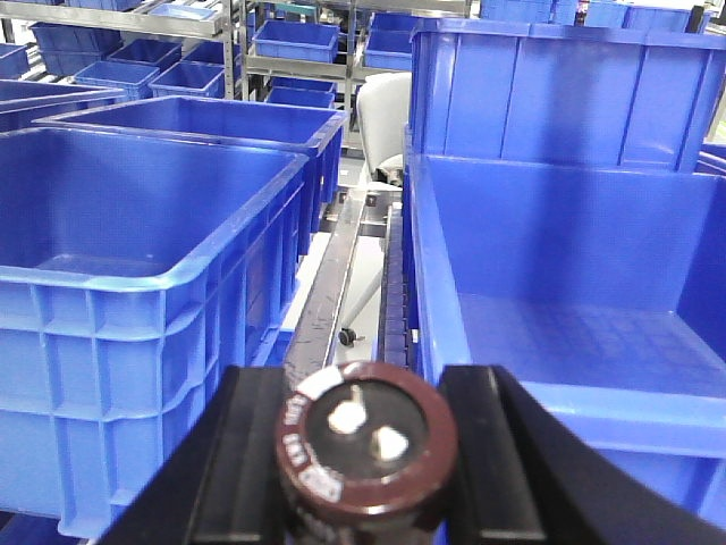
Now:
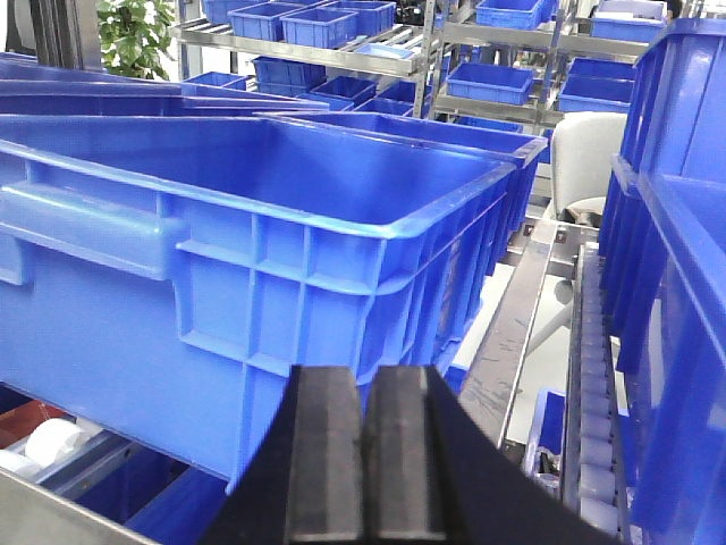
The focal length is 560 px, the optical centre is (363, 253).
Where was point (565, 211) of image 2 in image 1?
[377, 171]
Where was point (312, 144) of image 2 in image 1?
[105, 150]
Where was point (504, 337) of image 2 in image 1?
[316, 317]
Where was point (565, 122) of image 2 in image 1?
[367, 85]
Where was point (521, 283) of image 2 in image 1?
[332, 258]
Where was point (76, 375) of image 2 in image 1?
out of view
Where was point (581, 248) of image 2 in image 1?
[389, 209]
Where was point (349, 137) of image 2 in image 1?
[145, 141]
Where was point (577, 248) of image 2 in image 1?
[386, 209]
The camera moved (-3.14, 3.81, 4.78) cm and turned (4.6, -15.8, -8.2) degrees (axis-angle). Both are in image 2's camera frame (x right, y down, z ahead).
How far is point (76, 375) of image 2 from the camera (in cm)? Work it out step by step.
Same point in image 1: out of view, so can't triangulate
Depth ~ 33.1 cm
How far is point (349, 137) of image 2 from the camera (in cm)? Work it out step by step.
Same point in image 1: (145, 141)
Lens distortion: small
Without the rotation = (145, 141) rotated by (-4.6, 15.8, 8.2) degrees = (324, 175)
Parallax in y = 175 - 137 = 38 px
Pixels from centre = 175 - 253 = -78 px
Depth = (focal length * move down - pixels from centre * move ahead) / parallax = (560 * 3.81 - (-78) * 4.78) / 38 = (2133.6 - (-372.84)) / 38 = 2506.44 / 38 = 66.0 cm
